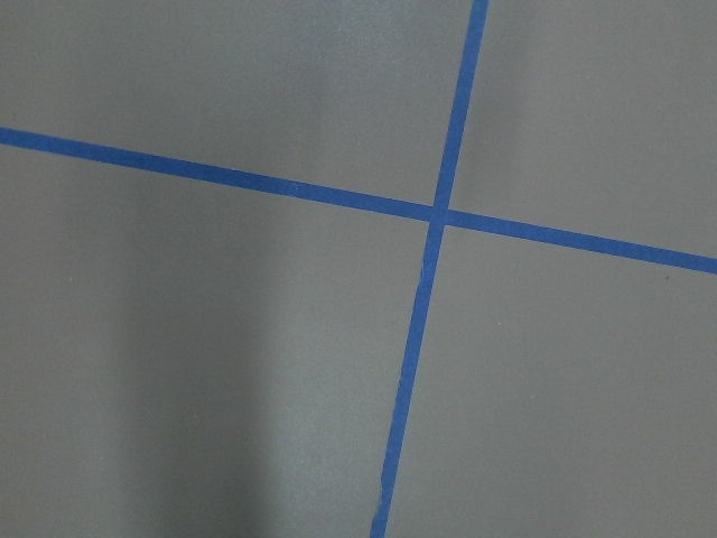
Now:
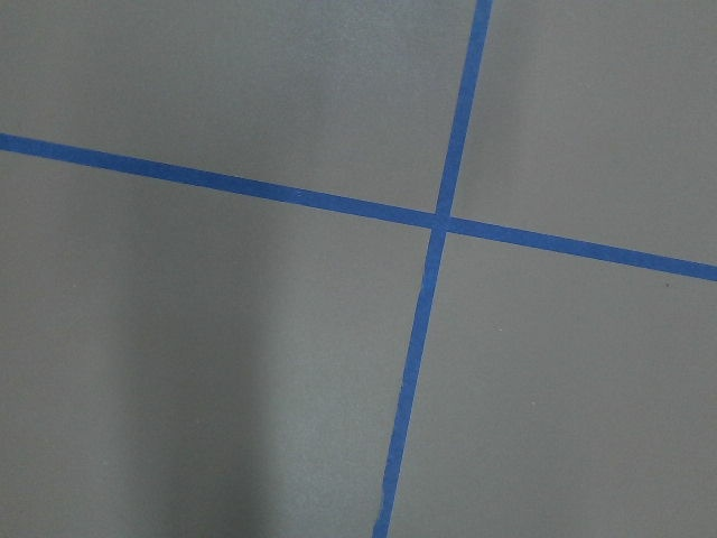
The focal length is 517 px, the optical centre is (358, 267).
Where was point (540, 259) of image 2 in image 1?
[539, 252]
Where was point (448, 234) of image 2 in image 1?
[447, 227]
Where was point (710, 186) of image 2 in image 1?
[710, 178]
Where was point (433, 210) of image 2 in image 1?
[430, 202]
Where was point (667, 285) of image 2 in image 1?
[666, 277]
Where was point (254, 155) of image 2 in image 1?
[251, 147]
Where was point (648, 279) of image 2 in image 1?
[647, 272]
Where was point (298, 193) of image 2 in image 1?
[295, 186]
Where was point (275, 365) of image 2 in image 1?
[272, 359]
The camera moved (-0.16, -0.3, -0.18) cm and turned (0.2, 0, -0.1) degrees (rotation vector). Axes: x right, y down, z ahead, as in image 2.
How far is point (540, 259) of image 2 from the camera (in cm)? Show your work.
In image 1: (539, 252)
Lens distortion: small
Corrected for the turn = (539, 252) rotated by (-0.2, 0, 0.1) degrees = (539, 254)
Parallax in y = 254 - 259 = -5 px, too small to triangulate
Depth by eye ≈ 34.8 cm
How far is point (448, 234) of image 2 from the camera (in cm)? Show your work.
In image 1: (447, 227)
Lens distortion: small
Corrected for the turn = (447, 227) rotated by (-0.2, 0, 0.1) degrees = (447, 229)
Parallax in y = 229 - 234 = -5 px, too small to triangulate
Depth by eye ≈ 34.2 cm
